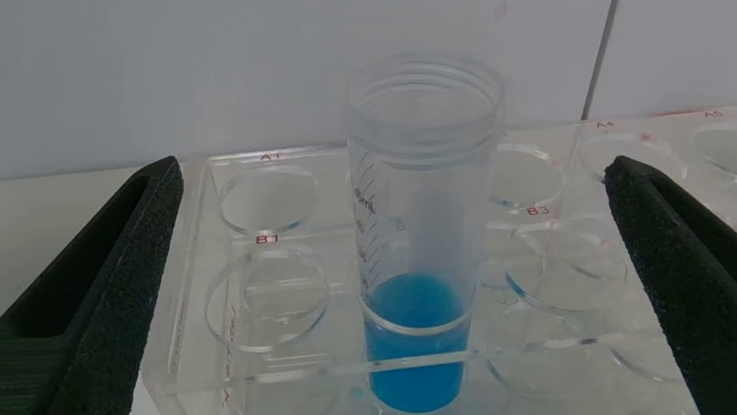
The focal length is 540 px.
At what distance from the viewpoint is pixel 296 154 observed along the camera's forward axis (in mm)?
289

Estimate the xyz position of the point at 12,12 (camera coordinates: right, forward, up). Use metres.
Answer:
(-0.160, 0.231, 0.087)

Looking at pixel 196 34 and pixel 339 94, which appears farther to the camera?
pixel 339 94

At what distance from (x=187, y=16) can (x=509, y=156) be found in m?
0.17

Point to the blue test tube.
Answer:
(417, 241)

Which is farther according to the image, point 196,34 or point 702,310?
point 196,34

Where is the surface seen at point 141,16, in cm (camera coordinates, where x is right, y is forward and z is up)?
(-10.4, 24.0, 8.8)

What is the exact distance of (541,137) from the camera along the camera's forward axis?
28.7cm

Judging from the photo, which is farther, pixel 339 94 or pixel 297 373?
pixel 339 94

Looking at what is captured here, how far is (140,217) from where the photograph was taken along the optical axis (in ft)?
0.32

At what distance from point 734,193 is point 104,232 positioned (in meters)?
0.30

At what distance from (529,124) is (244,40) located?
16.1 cm

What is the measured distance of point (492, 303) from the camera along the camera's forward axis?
22.1 centimetres

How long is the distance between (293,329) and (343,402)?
0.04m

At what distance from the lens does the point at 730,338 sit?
81 millimetres

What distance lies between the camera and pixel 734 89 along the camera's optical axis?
12.46 inches

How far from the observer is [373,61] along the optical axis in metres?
0.27

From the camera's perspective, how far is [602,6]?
10.44 inches
